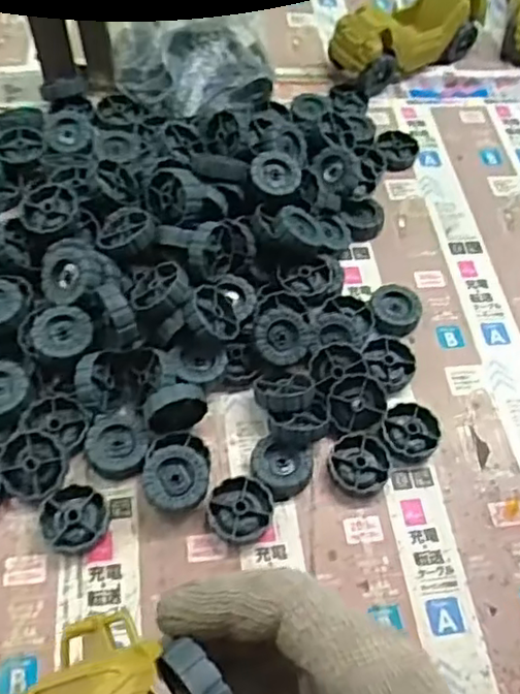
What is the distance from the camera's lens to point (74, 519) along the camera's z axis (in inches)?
14.99

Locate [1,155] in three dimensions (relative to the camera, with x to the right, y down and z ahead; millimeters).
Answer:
(-201, -149, 521)

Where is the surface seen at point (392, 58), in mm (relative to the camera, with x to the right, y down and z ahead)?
(122, -264, 603)

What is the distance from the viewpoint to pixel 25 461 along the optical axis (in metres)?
0.393

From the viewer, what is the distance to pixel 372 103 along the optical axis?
623mm

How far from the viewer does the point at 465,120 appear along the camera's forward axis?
0.619 meters

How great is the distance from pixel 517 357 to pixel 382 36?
31.6cm

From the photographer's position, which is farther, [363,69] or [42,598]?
[363,69]

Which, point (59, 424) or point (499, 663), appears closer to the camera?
point (499, 663)

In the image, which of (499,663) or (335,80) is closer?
(499,663)

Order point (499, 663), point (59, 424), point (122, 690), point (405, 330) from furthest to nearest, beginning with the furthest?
1. point (405, 330)
2. point (59, 424)
3. point (499, 663)
4. point (122, 690)

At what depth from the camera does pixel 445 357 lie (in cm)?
47.2

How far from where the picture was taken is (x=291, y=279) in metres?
0.477

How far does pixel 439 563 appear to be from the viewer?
15.51 inches

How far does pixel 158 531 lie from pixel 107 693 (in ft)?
0.573

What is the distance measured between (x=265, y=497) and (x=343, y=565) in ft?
0.199

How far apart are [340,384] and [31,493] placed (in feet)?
0.658

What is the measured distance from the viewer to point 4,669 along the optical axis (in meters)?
0.347

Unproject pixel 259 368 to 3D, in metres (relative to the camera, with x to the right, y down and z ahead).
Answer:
(0.000, 0.015, 0.453)

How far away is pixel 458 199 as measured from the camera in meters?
0.557

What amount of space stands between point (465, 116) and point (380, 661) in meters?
0.530

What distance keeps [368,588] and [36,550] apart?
19.3cm

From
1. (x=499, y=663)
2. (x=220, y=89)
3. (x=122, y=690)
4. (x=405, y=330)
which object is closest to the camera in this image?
(x=122, y=690)
